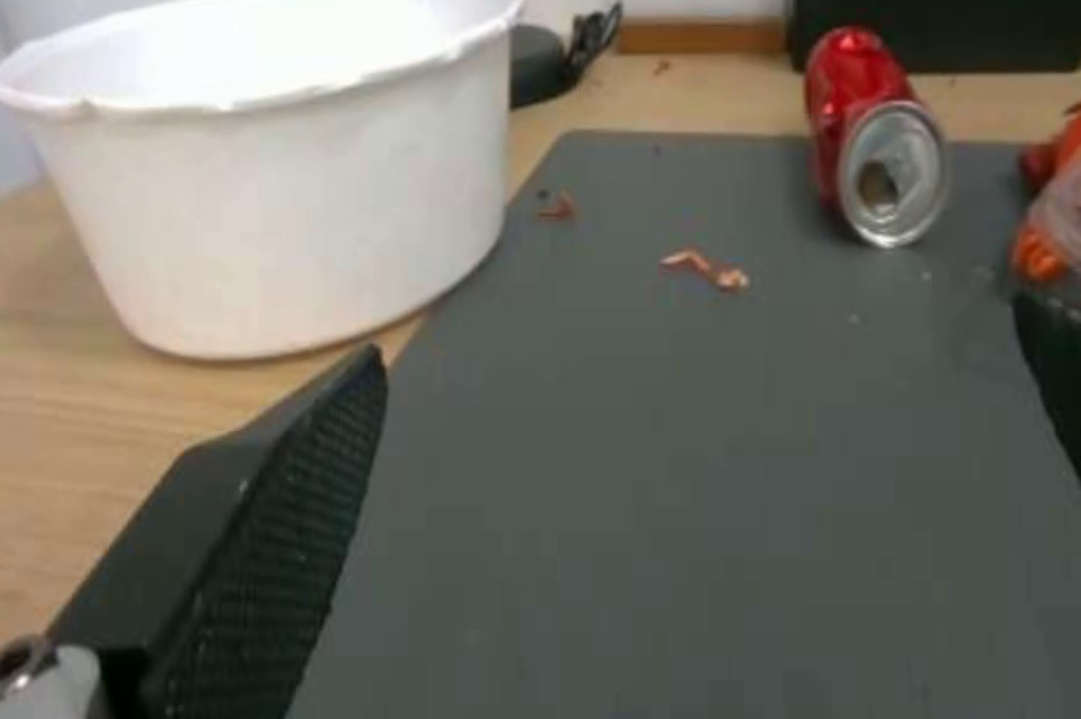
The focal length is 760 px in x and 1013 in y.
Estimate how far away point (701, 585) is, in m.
0.220
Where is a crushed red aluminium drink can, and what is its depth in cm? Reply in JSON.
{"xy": [879, 142], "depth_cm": 36.2}
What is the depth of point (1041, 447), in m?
0.255
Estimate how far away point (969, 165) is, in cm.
44.6
